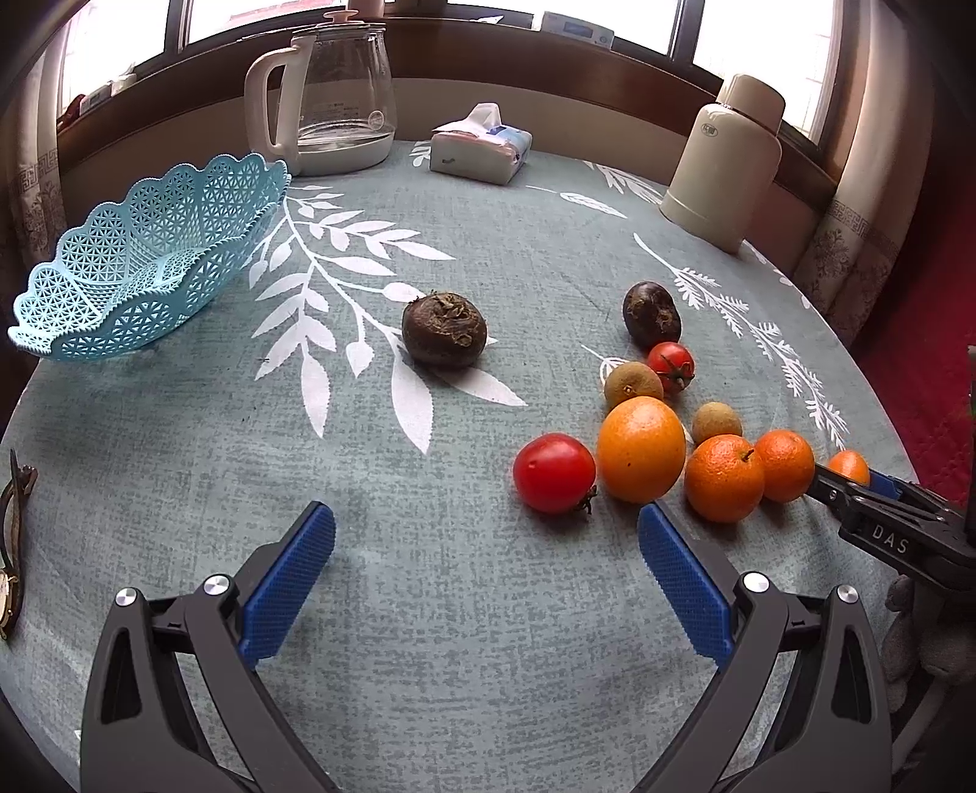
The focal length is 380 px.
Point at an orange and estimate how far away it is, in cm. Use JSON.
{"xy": [642, 436], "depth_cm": 12.7}
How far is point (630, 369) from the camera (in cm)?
16.2
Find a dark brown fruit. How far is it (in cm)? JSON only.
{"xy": [652, 320], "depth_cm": 19.8}
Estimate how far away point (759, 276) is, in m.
0.347
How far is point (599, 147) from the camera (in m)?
0.532
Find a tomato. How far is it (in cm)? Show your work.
Pixel: (554, 472)
Edges: (514, 481), (595, 465)
Apparent span = √((595 - 514)² + (481 - 465)²) = 83 px
Physical span ≈ 2.9 cm
Depth = focal length × physical span / apparent span = 380 × 2.9 / 83 = 13.3 cm
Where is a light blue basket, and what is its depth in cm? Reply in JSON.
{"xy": [205, 218], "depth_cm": 20.8}
